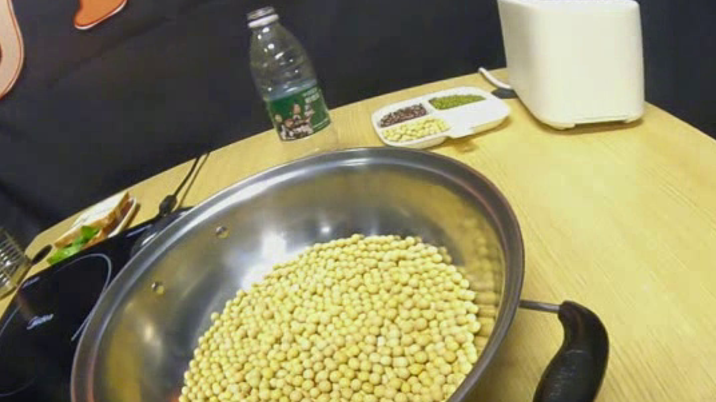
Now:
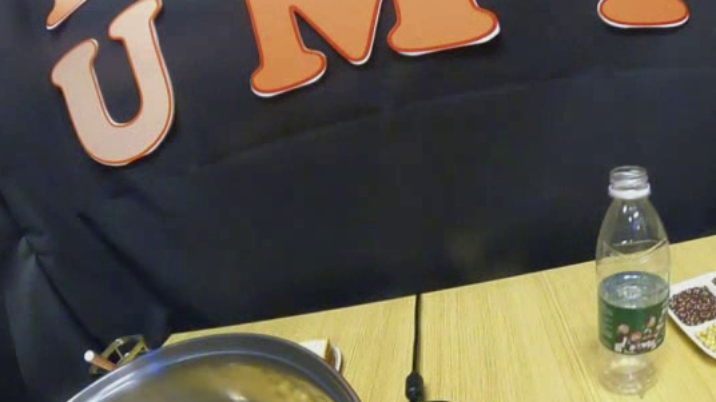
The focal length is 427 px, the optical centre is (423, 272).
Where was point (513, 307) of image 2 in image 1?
[265, 151]
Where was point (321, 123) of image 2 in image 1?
[127, 38]
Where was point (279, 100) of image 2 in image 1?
[96, 29]
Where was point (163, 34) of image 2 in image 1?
[16, 3]
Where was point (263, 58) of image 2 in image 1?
[83, 2]
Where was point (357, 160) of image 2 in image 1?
[152, 62]
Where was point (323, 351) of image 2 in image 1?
[120, 205]
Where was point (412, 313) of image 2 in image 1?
[192, 165]
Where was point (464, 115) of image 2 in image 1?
[229, 12]
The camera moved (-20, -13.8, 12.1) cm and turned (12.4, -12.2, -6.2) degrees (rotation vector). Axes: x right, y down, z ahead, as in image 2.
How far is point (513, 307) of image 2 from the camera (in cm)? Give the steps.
Match in image 1: (265, 151)
Lens distortion: too large to triangulate
Depth by eye ≈ 52.4 cm
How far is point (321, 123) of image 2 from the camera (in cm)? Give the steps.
Match in image 1: (127, 38)
Lens distortion: too large to triangulate
Depth by eye ≈ 53.7 cm
